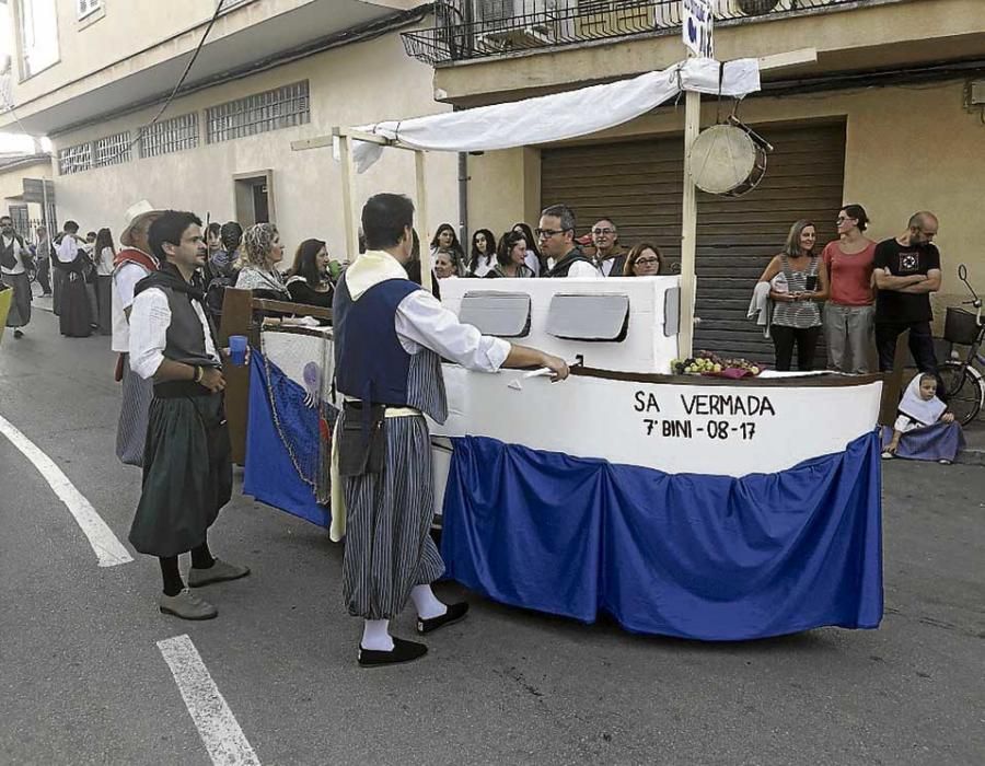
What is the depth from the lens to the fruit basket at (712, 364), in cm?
358.6
